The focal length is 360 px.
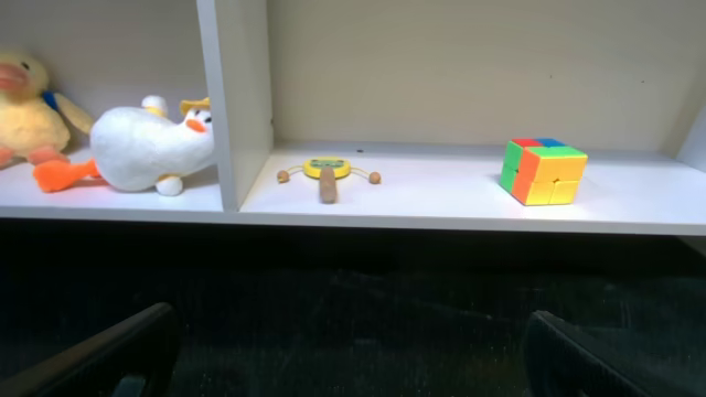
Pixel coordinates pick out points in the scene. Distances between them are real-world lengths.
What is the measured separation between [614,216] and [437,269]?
171 millimetres

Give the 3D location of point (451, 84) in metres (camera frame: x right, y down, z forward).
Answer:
(0.127, -0.149, 0.455)

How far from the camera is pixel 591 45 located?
441 mm

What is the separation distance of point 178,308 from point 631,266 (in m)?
0.482

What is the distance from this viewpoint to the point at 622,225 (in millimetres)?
321

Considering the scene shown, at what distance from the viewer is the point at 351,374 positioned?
277 millimetres

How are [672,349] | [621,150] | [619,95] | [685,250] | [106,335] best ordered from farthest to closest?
[621,150] > [619,95] > [685,250] > [672,349] > [106,335]

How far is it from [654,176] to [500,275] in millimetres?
230

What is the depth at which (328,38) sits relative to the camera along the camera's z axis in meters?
0.424

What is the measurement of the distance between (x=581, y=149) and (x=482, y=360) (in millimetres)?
355

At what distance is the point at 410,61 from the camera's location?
44.1cm

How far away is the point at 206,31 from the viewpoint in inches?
9.64

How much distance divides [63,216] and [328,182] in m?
0.237

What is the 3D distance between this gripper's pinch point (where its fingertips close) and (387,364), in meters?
0.211

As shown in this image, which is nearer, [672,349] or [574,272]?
[672,349]

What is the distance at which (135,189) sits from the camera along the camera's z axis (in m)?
0.336

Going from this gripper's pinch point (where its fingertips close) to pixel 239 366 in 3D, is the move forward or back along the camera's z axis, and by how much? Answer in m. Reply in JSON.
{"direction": "forward", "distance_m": 0.181}

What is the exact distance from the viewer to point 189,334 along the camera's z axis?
12.08 inches

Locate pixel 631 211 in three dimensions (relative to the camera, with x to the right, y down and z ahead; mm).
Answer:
(266, 9, 340)

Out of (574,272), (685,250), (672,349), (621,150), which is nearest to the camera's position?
(672,349)

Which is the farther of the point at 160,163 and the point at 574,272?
the point at 574,272

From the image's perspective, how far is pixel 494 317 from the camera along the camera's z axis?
333mm

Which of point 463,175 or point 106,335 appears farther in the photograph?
point 463,175

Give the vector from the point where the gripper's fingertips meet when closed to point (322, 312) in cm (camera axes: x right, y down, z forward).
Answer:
(-2.6, 7.1, 23.2)

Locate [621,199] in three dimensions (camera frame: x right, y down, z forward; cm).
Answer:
(27.5, -0.3, 36.5)

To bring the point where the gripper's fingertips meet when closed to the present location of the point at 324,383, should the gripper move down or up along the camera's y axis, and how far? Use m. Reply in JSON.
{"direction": "down", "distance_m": 0.105}

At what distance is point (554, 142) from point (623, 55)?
0.690 ft
